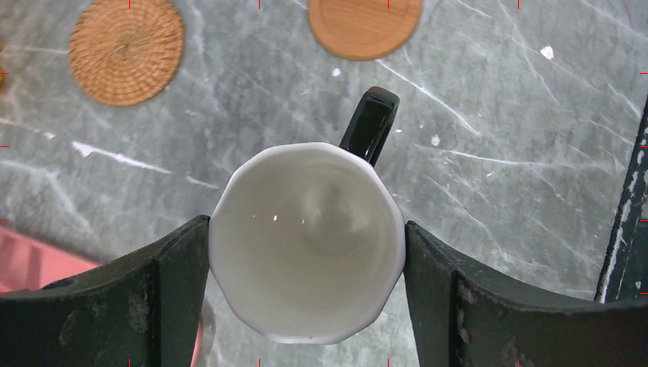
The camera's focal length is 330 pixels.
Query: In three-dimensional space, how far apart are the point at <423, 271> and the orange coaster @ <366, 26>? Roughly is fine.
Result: 0.21 m
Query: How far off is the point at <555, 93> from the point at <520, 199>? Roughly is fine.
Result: 0.08 m
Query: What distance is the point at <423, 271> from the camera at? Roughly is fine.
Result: 0.12 m
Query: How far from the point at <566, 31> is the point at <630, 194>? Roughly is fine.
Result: 0.13 m
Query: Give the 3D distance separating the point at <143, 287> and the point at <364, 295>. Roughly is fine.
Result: 0.08 m
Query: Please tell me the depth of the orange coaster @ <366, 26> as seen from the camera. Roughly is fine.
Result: 0.26 m
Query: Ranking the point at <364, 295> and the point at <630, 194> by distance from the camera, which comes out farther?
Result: the point at <630, 194>
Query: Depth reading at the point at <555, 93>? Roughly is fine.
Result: 0.24 m
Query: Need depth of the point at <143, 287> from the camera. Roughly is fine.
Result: 0.09 m
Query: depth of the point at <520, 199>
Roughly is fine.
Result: 0.24 m
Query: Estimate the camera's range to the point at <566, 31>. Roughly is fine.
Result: 0.25 m
